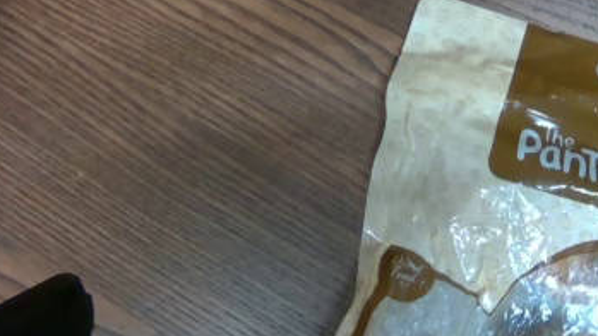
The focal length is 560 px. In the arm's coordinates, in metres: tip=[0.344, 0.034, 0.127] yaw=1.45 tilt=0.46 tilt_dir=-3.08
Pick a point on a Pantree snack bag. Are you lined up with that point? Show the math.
Pantree snack bag: at (585, 177)
Spot straight below the gripper: (399, 197)
Error right in the image ≈ 0.065 m
Error up in the image ≈ 0.011 m
Image right, in the arm's axes = (cos(yaw), sin(yaw)) = (cos(1.45), sin(1.45)) = (0.121, 0.993)
Image up, in the arm's axes = (-sin(yaw), cos(yaw)) = (-0.993, 0.121)
Move = error right * image right + error up * image up = 0.065 * (0.121, 0.993) + 0.011 * (-0.993, 0.121) = (-0.003, 0.066) m
Target = tip + move = (0.344, 0.034) + (-0.003, 0.066) = (0.341, 0.100) m
Length of the move = sqrt((-0.003)^2 + 0.066^2) = 0.066 m
Lined up (within 0.02 m)? 0.066 >= 0.02, so no
